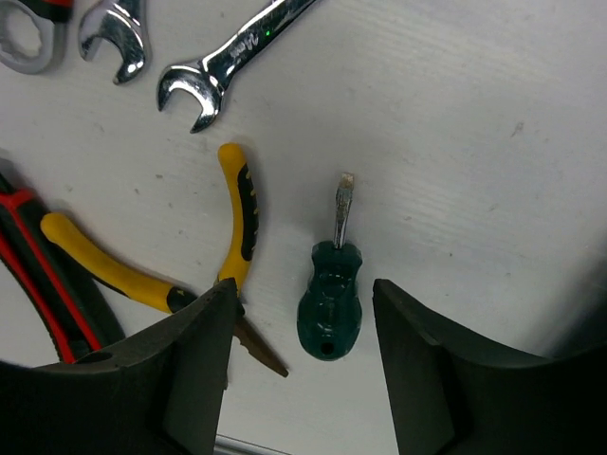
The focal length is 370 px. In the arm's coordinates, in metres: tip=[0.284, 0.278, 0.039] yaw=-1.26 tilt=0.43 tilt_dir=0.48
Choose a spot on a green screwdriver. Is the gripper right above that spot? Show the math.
Green screwdriver: pixel (330, 304)
Going straight down, the gripper lands at: (311, 235)
Gap right in the image ≈ 0.010 m
Gap up in the image ≈ -0.024 m
Image right, in the arm's axes = (cos(yaw), sin(yaw)) = (cos(-1.26), sin(-1.26)) = (0.306, -0.952)
Image up, in the arm's axes = (-sin(yaw), cos(yaw)) = (0.952, 0.306)
Move = gap right · image right + gap up · image up = 0.010 · (0.306, -0.952) + (-0.024) · (0.952, 0.306) = (-0.020, -0.017) m
Target = tip + move = (0.284, 0.278) + (-0.020, -0.017) = (0.264, 0.261) m
Length of the move = √((-0.020)² + (-0.017)²) = 0.026 m
Lined up (within 0.02 m)? 0.026 ≥ 0.02, so no
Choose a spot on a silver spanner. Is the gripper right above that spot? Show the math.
Silver spanner: pixel (237, 52)
Going straight down, the gripper lands at: (311, 235)
Gap right in the image ≈ -0.030 m
Gap up in the image ≈ 0.087 m
Image right, in the arm's axes = (cos(yaw), sin(yaw)) = (cos(-1.26), sin(-1.26)) = (0.306, -0.952)
Image up, in the arm's axes = (-sin(yaw), cos(yaw)) = (0.952, 0.306)
Move = gap right · image right + gap up · image up = -0.030 · (0.306, -0.952) + 0.087 · (0.952, 0.306) = (0.074, 0.055) m
Target = tip + move = (0.284, 0.278) + (0.074, 0.055) = (0.358, 0.333) m
Length of the move = √(0.074² + 0.055²) = 0.092 m
Lined up (within 0.02 m)? 0.092 ≥ 0.02, so no
